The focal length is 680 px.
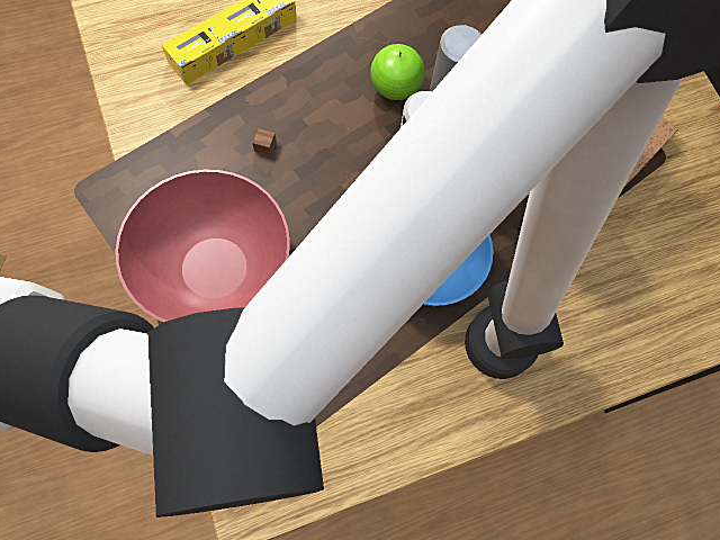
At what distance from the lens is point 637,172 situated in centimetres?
84.6

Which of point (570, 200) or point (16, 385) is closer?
point (16, 385)

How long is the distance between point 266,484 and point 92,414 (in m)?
0.09

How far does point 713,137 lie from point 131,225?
2.477ft

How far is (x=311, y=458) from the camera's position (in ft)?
0.83

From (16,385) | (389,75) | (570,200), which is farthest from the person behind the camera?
(389,75)

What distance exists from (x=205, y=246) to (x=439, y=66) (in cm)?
35.1

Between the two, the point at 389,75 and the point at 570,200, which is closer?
the point at 570,200

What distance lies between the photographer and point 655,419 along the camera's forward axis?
162.6 cm

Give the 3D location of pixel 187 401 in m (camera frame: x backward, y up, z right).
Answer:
(-0.244, -0.047, -0.062)

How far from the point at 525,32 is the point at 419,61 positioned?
2.214 ft

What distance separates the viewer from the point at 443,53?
2.526ft

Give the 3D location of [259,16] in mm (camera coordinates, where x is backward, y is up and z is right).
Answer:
(-890, 332, -132)

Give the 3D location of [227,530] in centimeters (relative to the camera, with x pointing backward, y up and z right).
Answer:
(-71.1, -27.2, -13.8)

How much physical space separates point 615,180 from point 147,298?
0.56 meters

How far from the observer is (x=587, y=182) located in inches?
12.98

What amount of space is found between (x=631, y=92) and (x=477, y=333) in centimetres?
52.1

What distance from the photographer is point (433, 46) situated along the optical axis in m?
0.93

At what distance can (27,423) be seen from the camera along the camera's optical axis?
11.78 inches

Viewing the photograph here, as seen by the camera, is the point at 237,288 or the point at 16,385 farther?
the point at 237,288

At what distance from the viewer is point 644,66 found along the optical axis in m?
0.21

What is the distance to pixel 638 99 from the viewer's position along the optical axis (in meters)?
0.26

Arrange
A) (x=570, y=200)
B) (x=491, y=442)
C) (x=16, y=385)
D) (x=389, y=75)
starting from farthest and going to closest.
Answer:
(x=389, y=75), (x=491, y=442), (x=570, y=200), (x=16, y=385)
